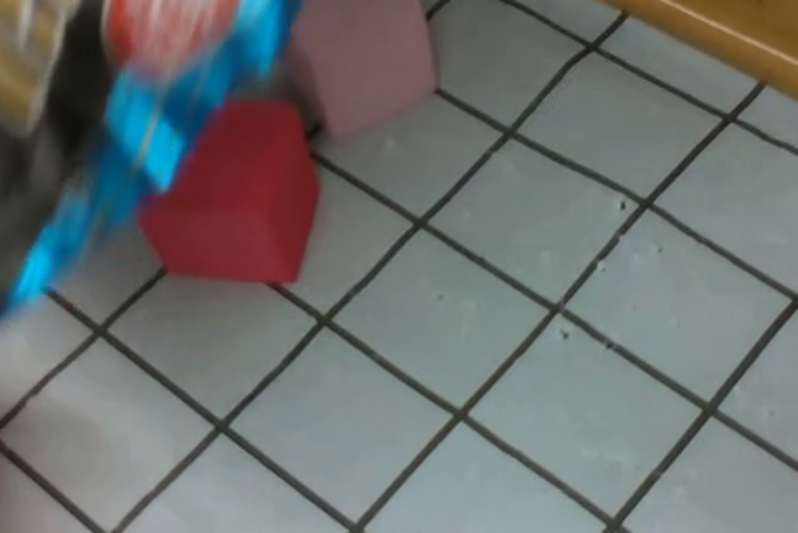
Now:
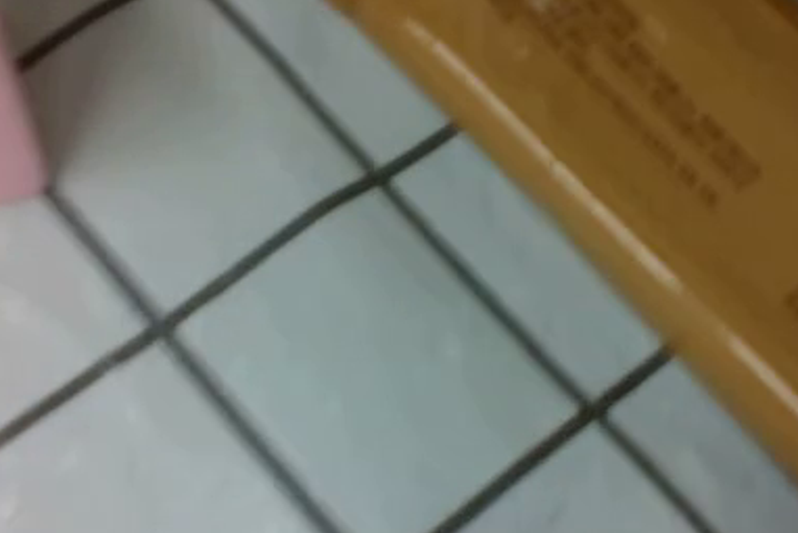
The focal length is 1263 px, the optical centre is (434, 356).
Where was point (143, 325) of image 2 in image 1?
[501, 133]
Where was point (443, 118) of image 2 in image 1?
[619, 11]
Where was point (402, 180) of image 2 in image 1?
[605, 45]
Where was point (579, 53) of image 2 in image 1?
out of view
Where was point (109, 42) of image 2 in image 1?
[444, 22]
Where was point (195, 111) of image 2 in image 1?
[495, 40]
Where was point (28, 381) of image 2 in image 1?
[458, 166]
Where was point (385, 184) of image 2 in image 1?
[597, 49]
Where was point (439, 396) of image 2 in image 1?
[651, 128]
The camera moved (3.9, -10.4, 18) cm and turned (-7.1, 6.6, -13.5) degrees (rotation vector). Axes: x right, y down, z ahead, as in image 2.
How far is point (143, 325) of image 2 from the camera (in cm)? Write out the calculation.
Same point in image 1: (501, 133)
Lens distortion: small
Without the rotation = (501, 133) rotated by (7.1, -6.6, 13.5) degrees = (427, -26)
Shift in y = -26 − 325 = -351 px
Pixels from centre = -26 − 356 = -382 px
Depth = (focal length × move down − pixels from centre × move ahead) / shift = (1263 × (-10.4) − (-382) × 18) / (-351) = (-13135.2 − (-6876)) / (-351) = -6259.2 / (-351) = 17.8 cm
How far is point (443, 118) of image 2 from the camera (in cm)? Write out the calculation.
Same point in image 1: (619, 11)
Lens distortion: small
Without the rotation = (619, 11) rotated by (7.1, -6.6, 13.5) degrees = (574, -118)
Shift in y = -118 − 118 = -236 px
Pixels from centre = -118 − 356 = -474 px
Depth = (focal length × move down − pixels from centre × move ahead) / shift = (1263 × (-10.4) − (-474) × 18) / (-236) = (-13135.2 − (-8532)) / (-236) = -4603.2 / (-236) = 19.5 cm
